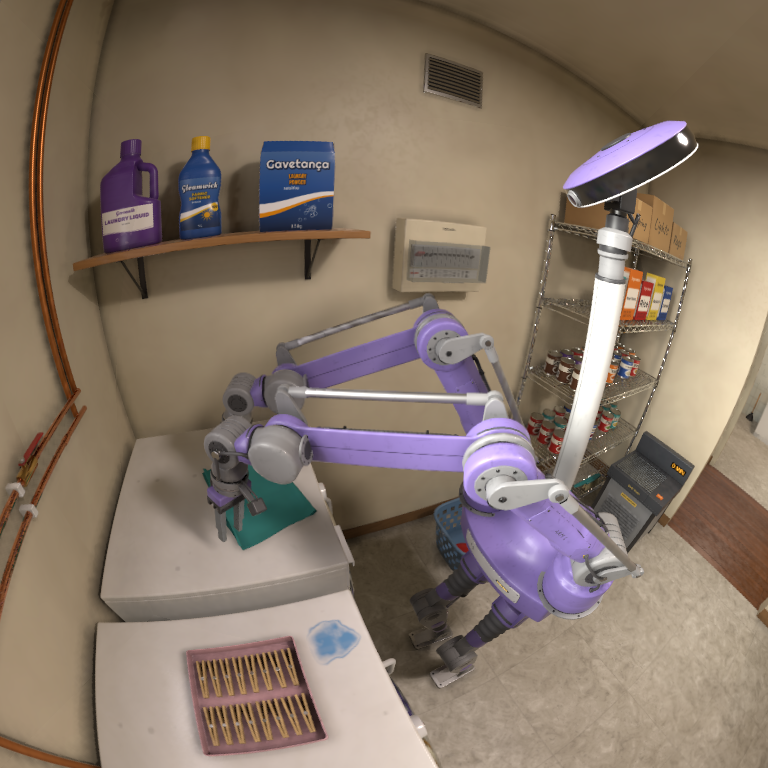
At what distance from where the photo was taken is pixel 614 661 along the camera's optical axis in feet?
3.010

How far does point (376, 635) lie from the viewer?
1.167 m

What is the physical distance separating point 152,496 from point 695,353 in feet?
8.287

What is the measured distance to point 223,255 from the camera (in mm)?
864

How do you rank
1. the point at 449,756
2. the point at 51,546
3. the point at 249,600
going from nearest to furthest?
the point at 51,546, the point at 249,600, the point at 449,756

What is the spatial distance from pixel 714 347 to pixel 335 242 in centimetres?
200.8

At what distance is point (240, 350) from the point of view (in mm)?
1014

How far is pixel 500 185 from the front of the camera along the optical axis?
108.5cm

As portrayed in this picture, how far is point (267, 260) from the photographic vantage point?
36.37 inches

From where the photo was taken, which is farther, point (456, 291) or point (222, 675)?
point (456, 291)

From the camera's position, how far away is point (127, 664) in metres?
0.338

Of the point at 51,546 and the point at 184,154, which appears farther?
the point at 184,154

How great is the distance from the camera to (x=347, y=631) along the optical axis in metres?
0.500

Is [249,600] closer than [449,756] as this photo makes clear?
Yes

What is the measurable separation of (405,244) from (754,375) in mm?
3143

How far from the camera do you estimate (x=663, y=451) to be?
148.0 cm

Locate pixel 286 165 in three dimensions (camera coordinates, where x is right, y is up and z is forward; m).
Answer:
(-0.237, 0.532, 0.689)

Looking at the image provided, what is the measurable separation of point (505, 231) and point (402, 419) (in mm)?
872

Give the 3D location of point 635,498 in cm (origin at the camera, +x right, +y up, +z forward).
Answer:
(135.4, -61.7, 141.5)

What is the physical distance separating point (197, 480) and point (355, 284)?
2.500ft

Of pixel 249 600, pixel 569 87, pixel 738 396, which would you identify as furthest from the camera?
pixel 738 396

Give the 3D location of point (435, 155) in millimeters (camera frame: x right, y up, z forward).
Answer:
(172, 761, 951)

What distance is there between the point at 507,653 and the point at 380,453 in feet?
4.306
